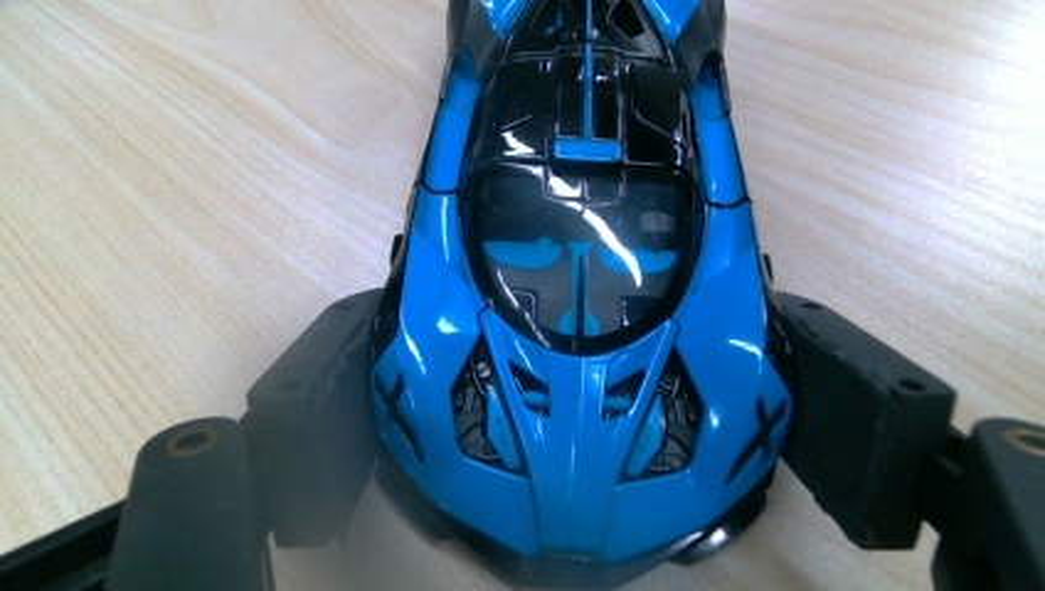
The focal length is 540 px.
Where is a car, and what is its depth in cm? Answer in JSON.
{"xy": [582, 397], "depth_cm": 7.2}
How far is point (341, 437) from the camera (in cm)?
7.0
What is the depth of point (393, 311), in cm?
7.8
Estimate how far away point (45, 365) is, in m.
0.109
